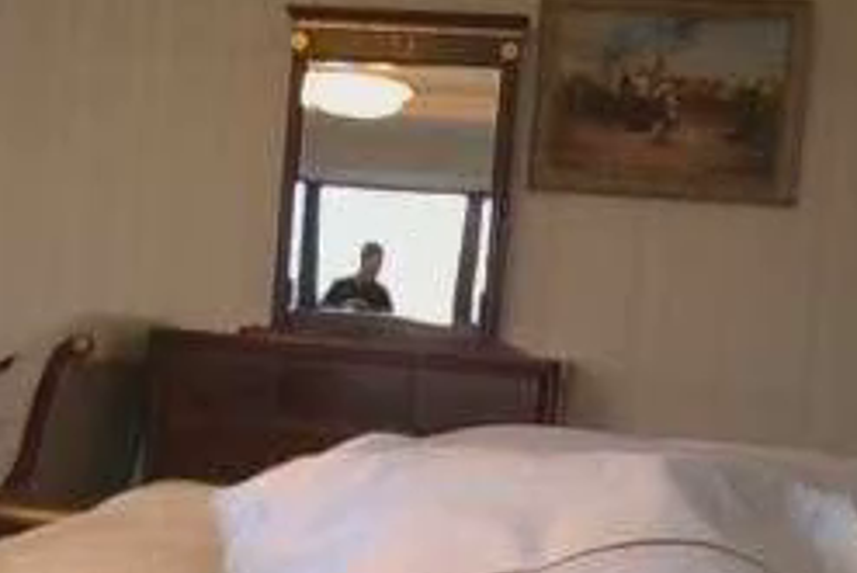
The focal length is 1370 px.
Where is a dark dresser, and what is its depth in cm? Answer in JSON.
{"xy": [244, 404], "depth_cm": 378.7}
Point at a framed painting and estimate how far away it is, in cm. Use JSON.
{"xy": [671, 95], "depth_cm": 402.9}
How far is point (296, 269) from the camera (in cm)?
416.6
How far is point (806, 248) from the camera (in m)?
4.005
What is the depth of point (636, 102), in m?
4.044
